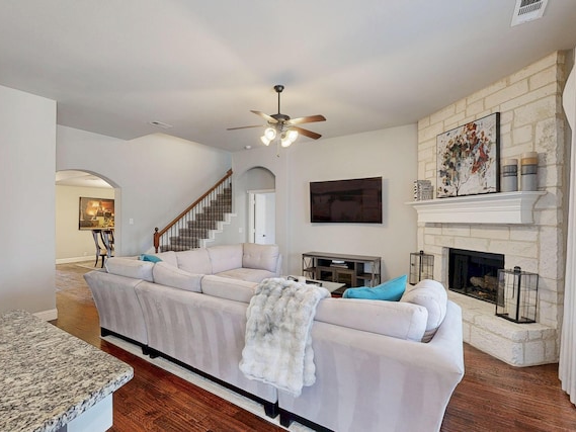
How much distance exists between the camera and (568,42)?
2.67 meters

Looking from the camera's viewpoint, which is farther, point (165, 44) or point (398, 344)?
point (165, 44)

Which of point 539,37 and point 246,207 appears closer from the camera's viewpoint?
point 539,37

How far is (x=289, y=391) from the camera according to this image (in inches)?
67.7

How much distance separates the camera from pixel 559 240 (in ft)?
9.24

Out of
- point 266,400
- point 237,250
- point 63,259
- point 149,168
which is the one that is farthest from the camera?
point 63,259

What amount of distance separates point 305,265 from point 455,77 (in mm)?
3864

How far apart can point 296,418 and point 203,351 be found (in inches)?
33.6

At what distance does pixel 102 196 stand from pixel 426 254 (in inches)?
388

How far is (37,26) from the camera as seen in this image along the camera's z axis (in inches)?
90.7

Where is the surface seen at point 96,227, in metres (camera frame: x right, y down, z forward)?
(-6.22, 0.36, 9.59)

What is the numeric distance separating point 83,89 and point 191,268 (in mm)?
2603

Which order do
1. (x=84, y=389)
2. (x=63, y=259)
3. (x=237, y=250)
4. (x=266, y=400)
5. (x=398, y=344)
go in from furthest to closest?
(x=63, y=259), (x=237, y=250), (x=266, y=400), (x=398, y=344), (x=84, y=389)

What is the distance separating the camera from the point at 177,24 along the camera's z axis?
2.29 meters

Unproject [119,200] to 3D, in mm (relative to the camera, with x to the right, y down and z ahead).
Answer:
(-3283, -296, 5780)

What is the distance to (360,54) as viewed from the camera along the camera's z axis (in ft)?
8.98

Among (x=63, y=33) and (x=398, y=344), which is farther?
(x=63, y=33)

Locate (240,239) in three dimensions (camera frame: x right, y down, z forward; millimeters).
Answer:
(-1169, 568, 7312)

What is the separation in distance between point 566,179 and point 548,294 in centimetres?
108

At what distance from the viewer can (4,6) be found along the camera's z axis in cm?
209

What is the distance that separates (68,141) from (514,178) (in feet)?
20.5

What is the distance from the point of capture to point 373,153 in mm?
5363

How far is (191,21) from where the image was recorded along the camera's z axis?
7.42 ft
